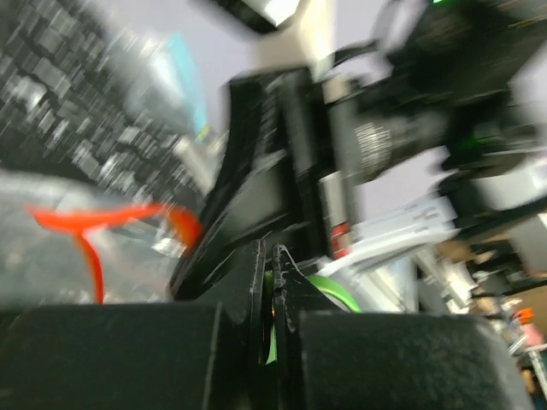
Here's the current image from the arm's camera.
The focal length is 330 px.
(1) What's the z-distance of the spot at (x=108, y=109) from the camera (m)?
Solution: 0.543 meters
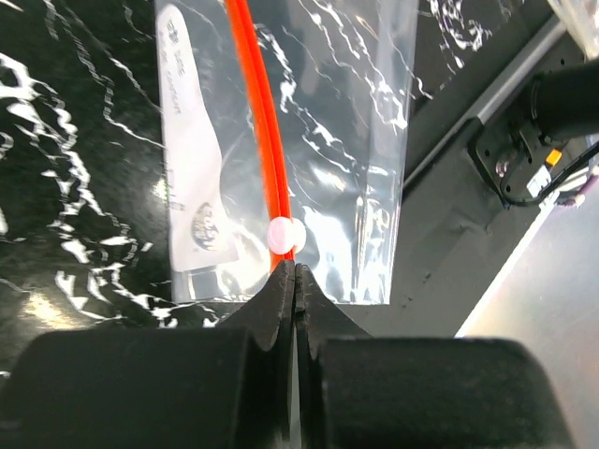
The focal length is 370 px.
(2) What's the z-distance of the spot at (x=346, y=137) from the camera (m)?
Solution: 0.264 meters
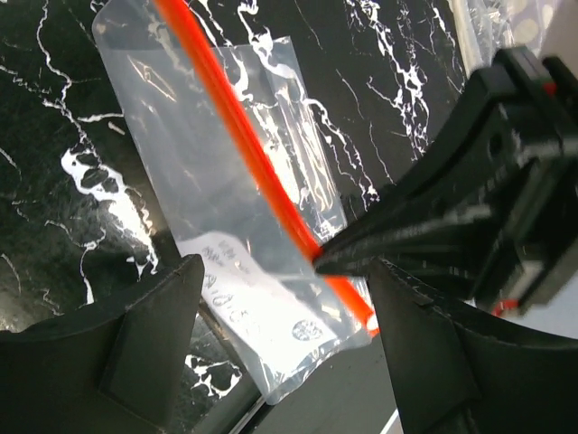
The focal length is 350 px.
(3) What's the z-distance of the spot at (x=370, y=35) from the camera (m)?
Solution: 0.354 meters
